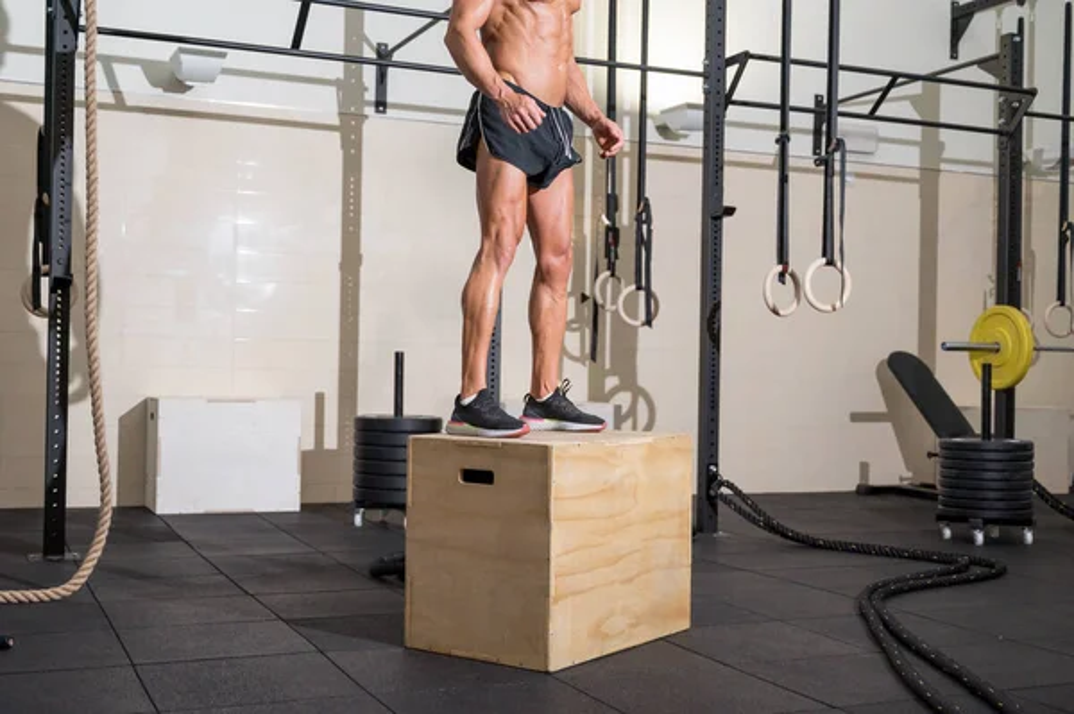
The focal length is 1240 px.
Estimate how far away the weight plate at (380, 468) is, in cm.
558.2
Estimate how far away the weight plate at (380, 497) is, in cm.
558.2
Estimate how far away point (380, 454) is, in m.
5.594
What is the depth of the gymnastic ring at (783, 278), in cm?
482.8
